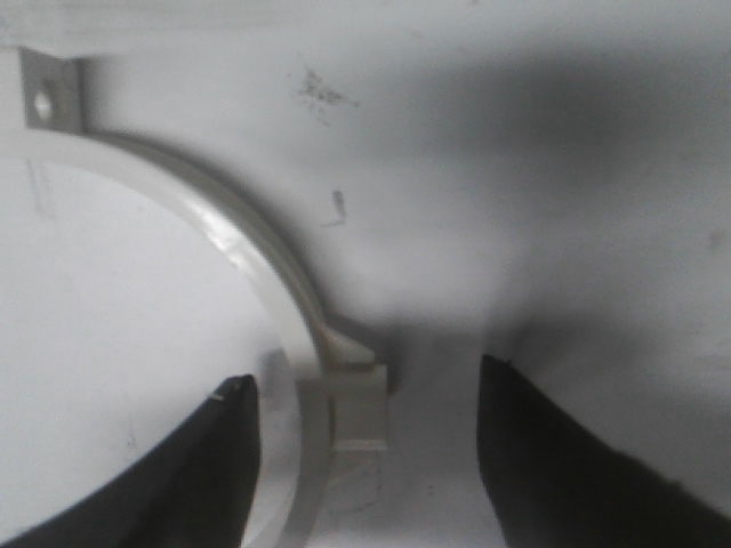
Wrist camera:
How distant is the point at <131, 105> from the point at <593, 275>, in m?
0.111m

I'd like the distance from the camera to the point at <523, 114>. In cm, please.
12.5cm

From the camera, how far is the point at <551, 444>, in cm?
8.3cm

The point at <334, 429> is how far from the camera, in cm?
11.9cm

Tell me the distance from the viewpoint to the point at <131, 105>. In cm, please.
12.7cm

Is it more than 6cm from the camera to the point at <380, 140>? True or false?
True

